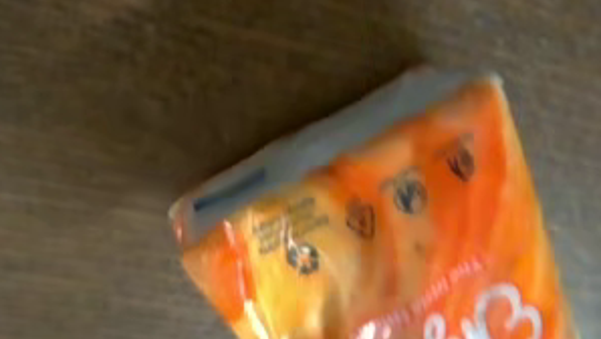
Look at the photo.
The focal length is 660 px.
Input: Report the depth difference of the spot at pixel 585,128 with respect to the spot at pixel 501,114. No need to be exact. Tell me briefly.
Output: The spot at pixel 585,128 is farther by 35 millimetres.
Input: What's the distance to the spot at pixel 188,79 from the camera position? No need to be exact. Tell me briefly.
Output: Roughly 113 millimetres.
Input: Compute the norm of the vector from the spot at pixel 249,77 to the spot at pixel 321,77. No need to be exact. Tell me briefly.
Output: I get 13 millimetres.
